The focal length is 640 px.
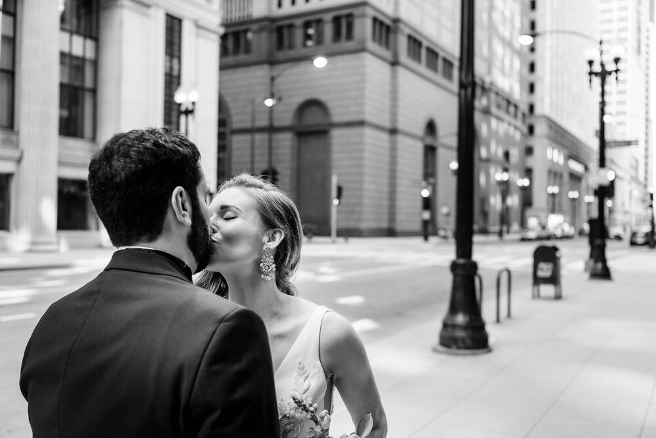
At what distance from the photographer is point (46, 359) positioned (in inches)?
65.5

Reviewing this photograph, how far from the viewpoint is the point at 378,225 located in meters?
56.4

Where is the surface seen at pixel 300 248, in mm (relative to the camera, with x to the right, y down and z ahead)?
(-121, 128, 2773)

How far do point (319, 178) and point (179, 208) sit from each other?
56131 millimetres

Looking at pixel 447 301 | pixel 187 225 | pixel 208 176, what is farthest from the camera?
pixel 208 176

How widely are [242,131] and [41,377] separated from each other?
5941cm

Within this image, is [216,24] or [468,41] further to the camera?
[216,24]

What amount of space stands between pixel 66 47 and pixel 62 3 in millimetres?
1995

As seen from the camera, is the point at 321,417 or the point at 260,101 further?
the point at 260,101

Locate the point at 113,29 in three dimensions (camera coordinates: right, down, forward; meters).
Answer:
(-10.65, -9.43, 31.86)

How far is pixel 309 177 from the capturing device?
58.3 meters

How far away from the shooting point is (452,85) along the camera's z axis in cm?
7025

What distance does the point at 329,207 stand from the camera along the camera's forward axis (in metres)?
56.5

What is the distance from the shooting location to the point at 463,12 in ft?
31.1

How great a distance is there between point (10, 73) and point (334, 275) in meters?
18.1

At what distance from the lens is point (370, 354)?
862cm

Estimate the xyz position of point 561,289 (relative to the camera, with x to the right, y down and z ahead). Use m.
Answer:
(6.34, 1.90, 17.38)

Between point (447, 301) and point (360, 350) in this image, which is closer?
point (360, 350)

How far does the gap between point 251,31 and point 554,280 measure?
49.8 meters

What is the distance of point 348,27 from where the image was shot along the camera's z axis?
180 ft

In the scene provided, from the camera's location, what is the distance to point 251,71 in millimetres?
59219

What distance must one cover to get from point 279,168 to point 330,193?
550cm

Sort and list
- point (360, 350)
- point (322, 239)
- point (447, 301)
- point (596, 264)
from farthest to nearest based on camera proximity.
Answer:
point (322, 239) > point (596, 264) > point (447, 301) > point (360, 350)
